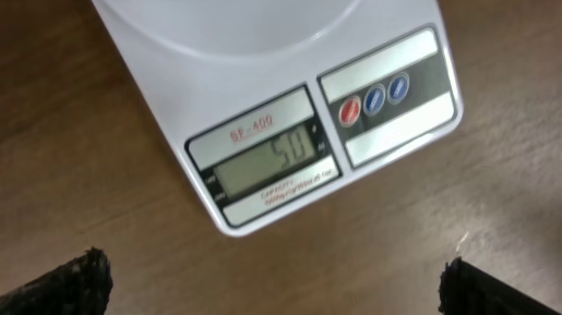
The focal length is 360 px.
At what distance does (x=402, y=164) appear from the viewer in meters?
0.216

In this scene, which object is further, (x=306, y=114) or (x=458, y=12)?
(x=458, y=12)

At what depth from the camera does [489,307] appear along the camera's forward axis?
7.5 centimetres

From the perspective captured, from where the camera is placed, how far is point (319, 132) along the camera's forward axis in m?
0.186

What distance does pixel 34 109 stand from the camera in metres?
0.182

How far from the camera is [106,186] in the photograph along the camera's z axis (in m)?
0.194

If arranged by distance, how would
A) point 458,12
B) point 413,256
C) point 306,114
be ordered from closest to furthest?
point 306,114 < point 458,12 < point 413,256

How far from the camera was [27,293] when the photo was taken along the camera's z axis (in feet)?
0.224

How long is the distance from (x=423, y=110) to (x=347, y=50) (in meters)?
0.056

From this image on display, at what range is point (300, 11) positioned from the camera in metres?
0.156

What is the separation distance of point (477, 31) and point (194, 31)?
165mm

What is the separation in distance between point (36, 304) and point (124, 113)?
0.447 feet

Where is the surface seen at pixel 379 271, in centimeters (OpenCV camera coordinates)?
(6.3, 7.3, 22.7)

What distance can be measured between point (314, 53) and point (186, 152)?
0.262ft

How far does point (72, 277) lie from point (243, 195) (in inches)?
4.41

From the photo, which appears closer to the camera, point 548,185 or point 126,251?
point 126,251

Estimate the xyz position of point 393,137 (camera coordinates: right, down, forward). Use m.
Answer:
(0.062, -0.011, 0.195)

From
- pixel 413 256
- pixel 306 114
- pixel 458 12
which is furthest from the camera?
pixel 413 256

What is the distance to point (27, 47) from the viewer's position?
0.176 metres

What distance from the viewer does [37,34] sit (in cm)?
17.6

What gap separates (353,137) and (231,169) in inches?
2.62

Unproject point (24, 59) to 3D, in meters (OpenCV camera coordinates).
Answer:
(-0.130, -0.050, 0.177)

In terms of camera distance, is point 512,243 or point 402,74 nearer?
point 402,74
